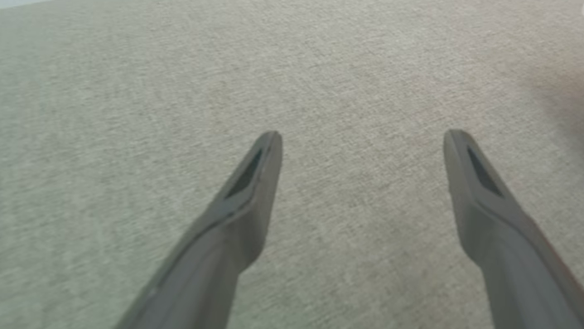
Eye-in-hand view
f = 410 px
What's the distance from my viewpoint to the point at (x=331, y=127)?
~6.5 in.
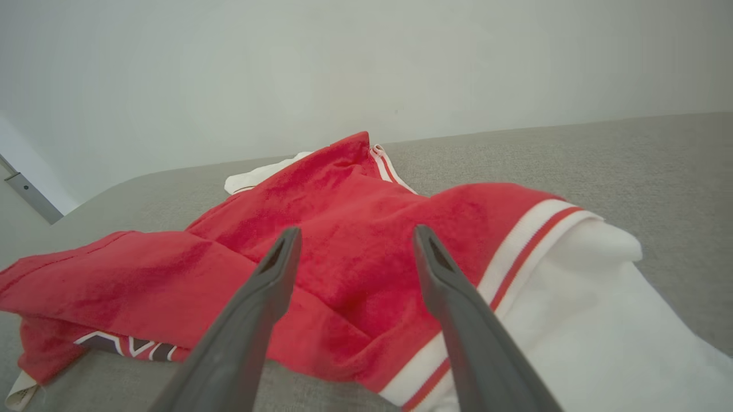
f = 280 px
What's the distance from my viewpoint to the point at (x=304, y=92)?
~20.3 in.
